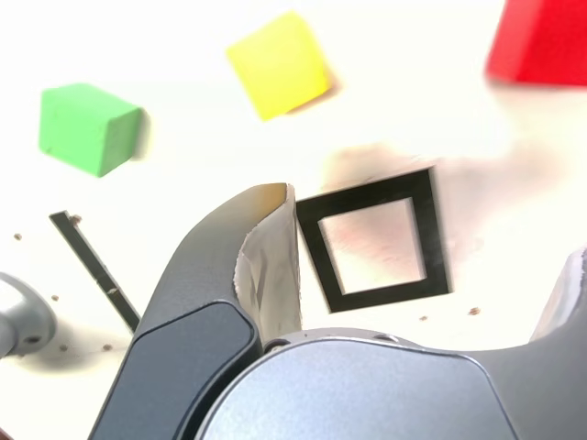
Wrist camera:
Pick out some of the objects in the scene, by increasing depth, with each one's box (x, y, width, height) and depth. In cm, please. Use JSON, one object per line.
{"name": "red block", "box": [486, 0, 101, 85], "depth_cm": 15.5}
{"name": "yellow cube", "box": [227, 12, 103, 108], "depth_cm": 17.2}
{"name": "green block", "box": [39, 83, 103, 94], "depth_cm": 19.9}

